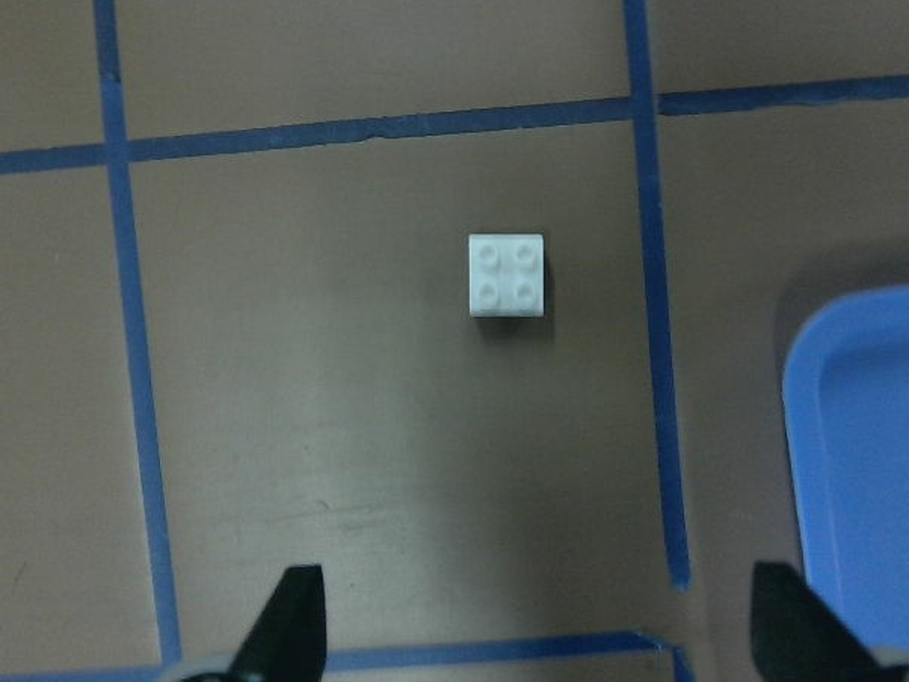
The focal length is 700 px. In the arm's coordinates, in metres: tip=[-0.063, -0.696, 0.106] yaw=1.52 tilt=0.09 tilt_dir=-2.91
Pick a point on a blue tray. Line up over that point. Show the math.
Blue tray: pixel (878, 364)
Going straight down, the gripper lands at: (523, 438)
Error right in the image ≈ 0.160 m
Error up in the image ≈ 0.033 m
Image right, in the arm's axes = (cos(yaw), sin(yaw)) = (cos(1.52), sin(1.52)) = (0.051, 0.999)
Image up, in the arm's axes = (-sin(yaw), cos(yaw)) = (-0.999, 0.051)
Move = error right * image right + error up * image up = 0.160 * (0.051, 0.999) + 0.033 * (-0.999, 0.051) = (-0.025, 0.162) m
Target = tip + move = (-0.063, -0.696) + (-0.025, 0.162) = (-0.088, -0.534) m
Distance to move = sqrt((-0.025)^2 + 0.162^2) = 0.164 m
Lined up before the move (within 0.02 m)? 0.164 >= 0.02, so no
